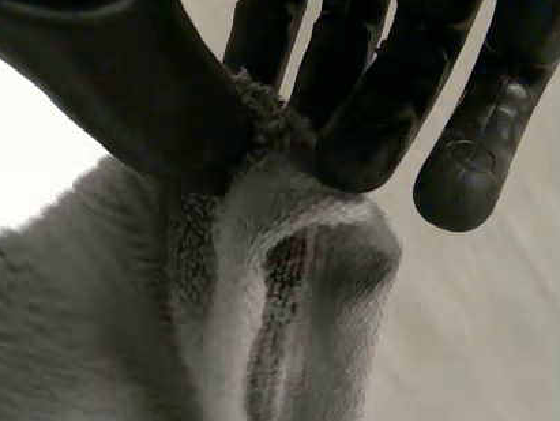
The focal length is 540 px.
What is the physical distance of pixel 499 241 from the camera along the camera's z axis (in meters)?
0.58

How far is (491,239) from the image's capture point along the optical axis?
22.94 inches

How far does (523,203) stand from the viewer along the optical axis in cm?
57.0

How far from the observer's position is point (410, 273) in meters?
0.61

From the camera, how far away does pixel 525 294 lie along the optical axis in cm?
58.0

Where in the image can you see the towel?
(263, 318)

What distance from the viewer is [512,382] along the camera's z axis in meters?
0.59

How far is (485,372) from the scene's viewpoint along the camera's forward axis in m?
0.60

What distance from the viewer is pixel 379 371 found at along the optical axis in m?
0.64
